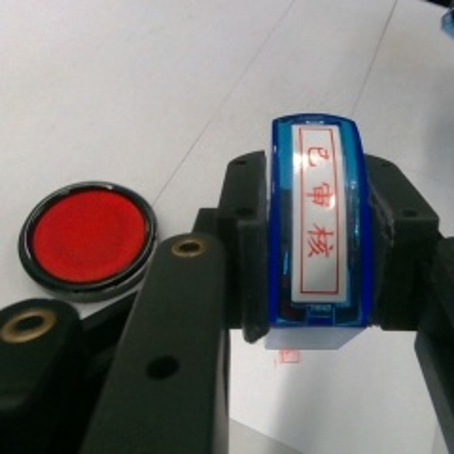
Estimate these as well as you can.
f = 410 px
The true width of the round black-rimmed red disc at (89, 231) is sixty-six millimetres.
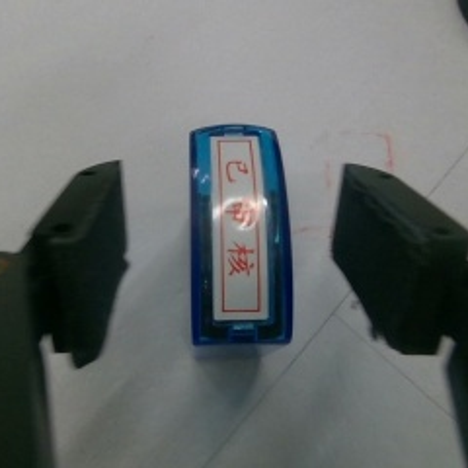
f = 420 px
The true width of the blue self-inking stamp at (240, 244) is nineteen millimetres.
